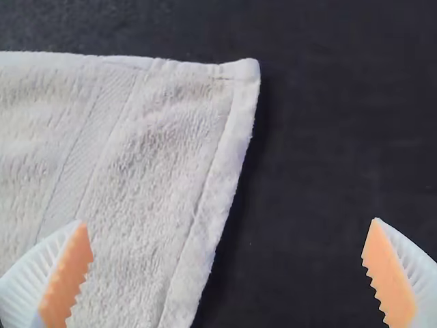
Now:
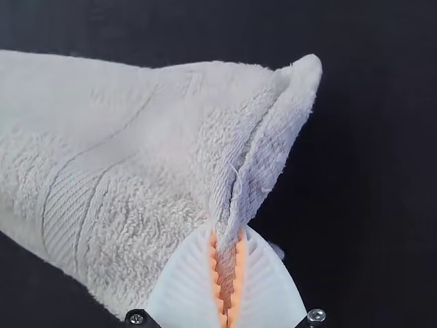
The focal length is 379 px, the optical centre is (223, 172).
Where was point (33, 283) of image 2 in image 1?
out of view
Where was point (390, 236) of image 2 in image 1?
out of view
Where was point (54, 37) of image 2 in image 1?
out of view
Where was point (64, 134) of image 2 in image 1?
out of view
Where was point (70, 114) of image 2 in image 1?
out of view
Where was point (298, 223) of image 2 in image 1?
out of view
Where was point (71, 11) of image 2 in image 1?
out of view
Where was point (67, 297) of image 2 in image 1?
out of view
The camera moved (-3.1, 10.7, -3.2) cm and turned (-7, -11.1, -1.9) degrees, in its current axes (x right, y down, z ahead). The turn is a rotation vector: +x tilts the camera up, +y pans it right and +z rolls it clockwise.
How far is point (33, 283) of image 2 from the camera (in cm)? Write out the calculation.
Same point in image 1: out of view, so can't triangulate
Depth: about 18.8 cm
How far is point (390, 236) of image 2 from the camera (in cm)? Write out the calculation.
Same point in image 1: out of view, so can't triangulate
Depth: about 15.7 cm
